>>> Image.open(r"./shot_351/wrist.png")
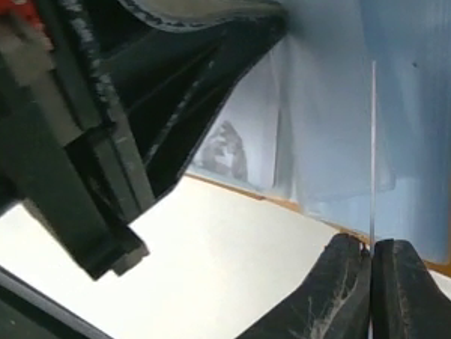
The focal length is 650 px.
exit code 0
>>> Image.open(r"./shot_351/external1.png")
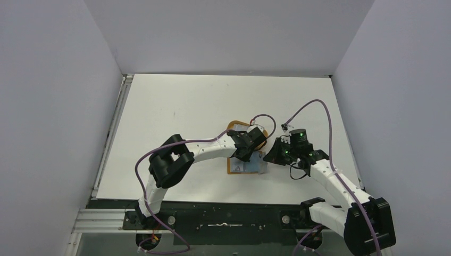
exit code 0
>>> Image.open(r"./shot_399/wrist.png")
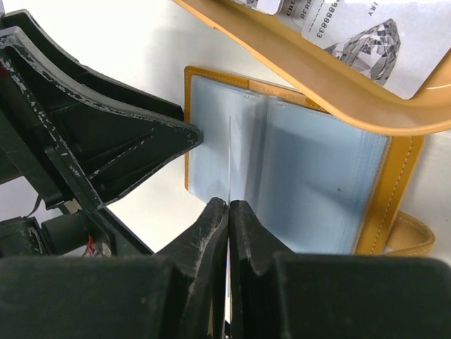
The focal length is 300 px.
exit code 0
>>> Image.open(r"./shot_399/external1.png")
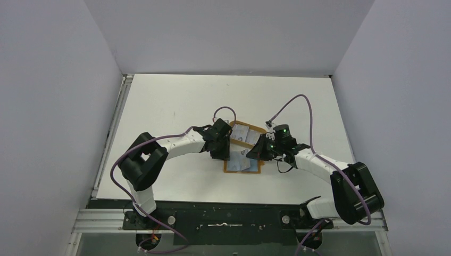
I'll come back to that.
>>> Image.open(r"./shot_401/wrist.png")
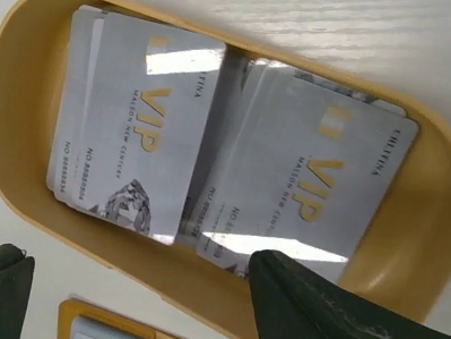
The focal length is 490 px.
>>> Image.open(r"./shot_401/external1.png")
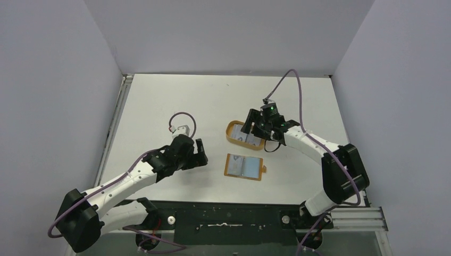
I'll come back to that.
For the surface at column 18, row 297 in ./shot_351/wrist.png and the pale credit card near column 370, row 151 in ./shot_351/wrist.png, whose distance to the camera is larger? the surface at column 18, row 297 in ./shot_351/wrist.png
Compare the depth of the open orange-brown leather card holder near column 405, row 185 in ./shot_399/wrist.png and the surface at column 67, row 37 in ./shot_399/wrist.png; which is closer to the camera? the open orange-brown leather card holder near column 405, row 185 in ./shot_399/wrist.png
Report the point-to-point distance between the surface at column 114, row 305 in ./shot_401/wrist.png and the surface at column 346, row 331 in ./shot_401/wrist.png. ~0.189 meters
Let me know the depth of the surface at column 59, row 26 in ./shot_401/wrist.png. ~0.214 meters
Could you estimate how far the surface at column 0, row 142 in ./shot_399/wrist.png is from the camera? ~0.150 meters
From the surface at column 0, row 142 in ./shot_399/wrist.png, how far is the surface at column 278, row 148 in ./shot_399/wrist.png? ~0.142 meters
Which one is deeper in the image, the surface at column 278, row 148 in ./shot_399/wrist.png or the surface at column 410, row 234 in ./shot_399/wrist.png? the surface at column 278, row 148 in ./shot_399/wrist.png
